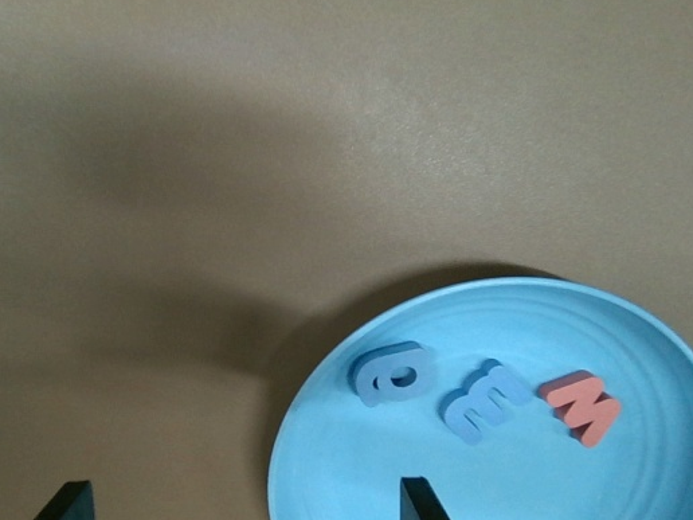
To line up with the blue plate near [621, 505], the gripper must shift right.
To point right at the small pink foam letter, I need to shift 5.6 in to the right and 0.3 in up.
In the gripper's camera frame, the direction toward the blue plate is down.
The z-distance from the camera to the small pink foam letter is 8.9 in.
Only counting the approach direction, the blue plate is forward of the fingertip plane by 2.9 in.
